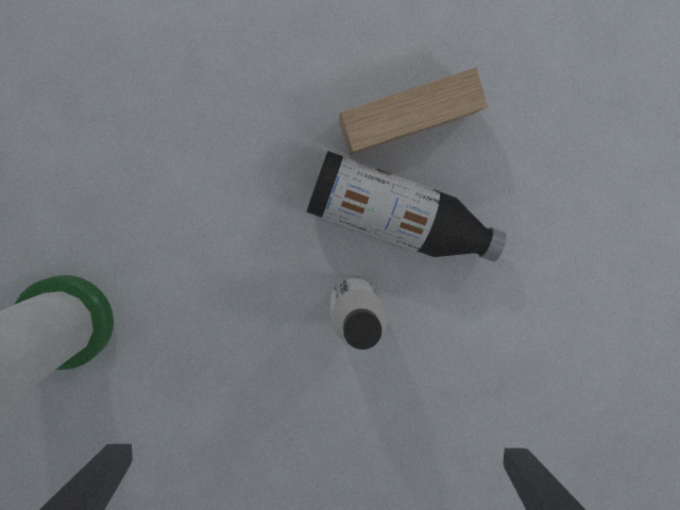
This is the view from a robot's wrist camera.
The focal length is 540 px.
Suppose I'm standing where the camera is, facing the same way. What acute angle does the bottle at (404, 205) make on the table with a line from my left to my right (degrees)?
20
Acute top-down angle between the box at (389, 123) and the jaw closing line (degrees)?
19
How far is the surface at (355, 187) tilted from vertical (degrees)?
78
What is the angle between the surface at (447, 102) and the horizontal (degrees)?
0
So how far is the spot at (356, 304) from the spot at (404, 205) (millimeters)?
98
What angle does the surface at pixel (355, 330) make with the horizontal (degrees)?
0
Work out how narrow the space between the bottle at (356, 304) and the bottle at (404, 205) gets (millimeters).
44
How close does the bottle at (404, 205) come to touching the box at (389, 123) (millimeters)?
5
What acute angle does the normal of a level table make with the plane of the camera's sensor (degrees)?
83
